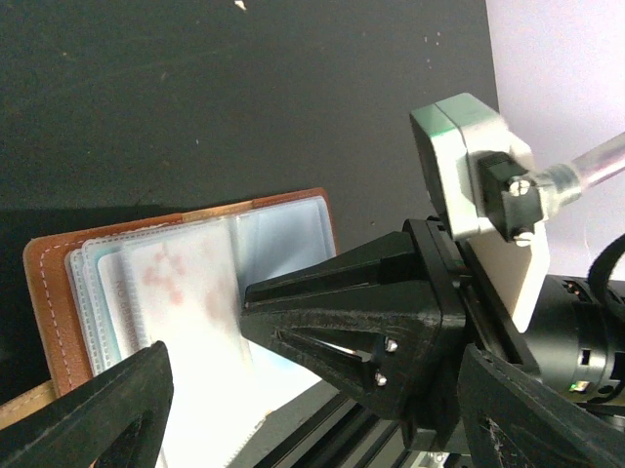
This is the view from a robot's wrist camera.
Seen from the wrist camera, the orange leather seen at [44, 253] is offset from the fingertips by 0.084m to the left.
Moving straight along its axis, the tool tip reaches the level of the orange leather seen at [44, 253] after 0.030m.
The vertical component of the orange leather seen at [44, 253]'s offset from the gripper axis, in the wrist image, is 0.016m up.
